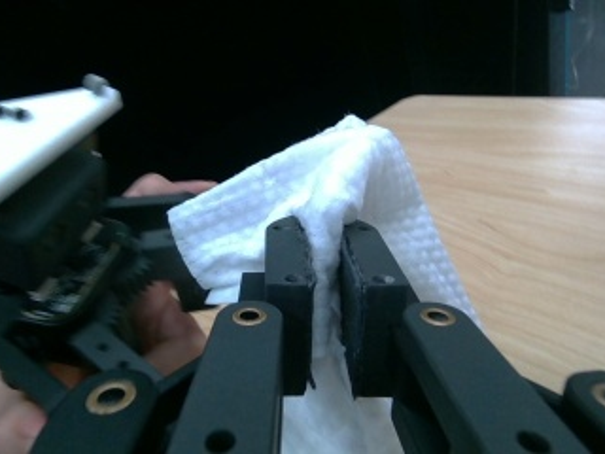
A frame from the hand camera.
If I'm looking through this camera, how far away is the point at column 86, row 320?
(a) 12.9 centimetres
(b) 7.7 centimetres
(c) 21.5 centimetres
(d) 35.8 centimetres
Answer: (a)
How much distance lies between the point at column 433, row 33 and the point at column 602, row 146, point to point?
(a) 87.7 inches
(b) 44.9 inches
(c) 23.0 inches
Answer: (b)
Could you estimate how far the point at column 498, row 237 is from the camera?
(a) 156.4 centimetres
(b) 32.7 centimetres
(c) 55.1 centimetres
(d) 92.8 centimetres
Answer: (b)
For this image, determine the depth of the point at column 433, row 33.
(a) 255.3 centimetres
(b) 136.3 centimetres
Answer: (b)
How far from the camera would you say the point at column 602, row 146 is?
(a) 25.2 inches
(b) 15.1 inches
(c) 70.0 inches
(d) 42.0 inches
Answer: (b)
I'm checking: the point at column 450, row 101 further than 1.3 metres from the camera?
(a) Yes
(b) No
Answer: (b)
